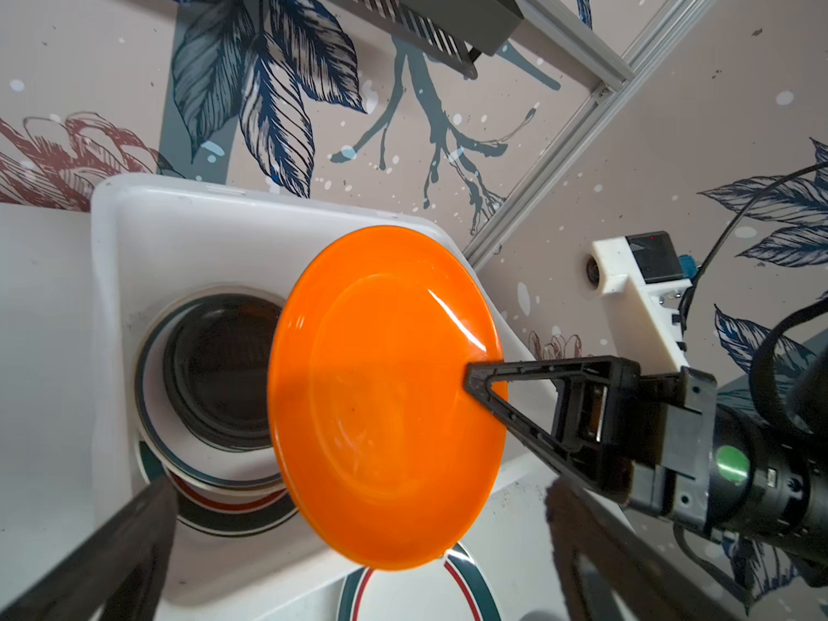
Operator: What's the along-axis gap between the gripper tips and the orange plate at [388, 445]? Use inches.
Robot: That'd be 3.1in.
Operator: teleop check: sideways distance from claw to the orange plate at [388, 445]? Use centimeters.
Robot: 1.7cm to the right or so.
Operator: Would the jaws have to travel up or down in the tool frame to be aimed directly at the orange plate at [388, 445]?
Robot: Go down.
